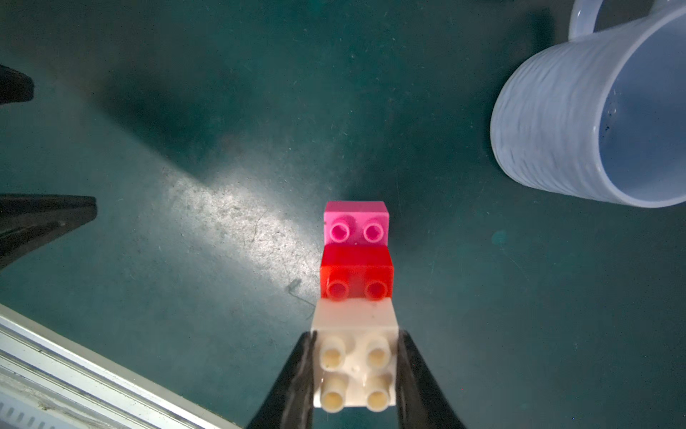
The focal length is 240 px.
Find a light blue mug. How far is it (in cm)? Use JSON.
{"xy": [589, 117], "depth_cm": 11.9}
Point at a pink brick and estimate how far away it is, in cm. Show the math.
Pixel: (356, 221)
Edge pixels: (324, 223), (388, 223)
Apparent span = 388 - 324 = 64 px
Physical span ~ 3.0 cm
Depth = focal length * physical span / apparent span = 240 * 3.0 / 64 = 11.2 cm
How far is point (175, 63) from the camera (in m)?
0.19
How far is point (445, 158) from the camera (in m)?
0.21
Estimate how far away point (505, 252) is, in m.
0.23
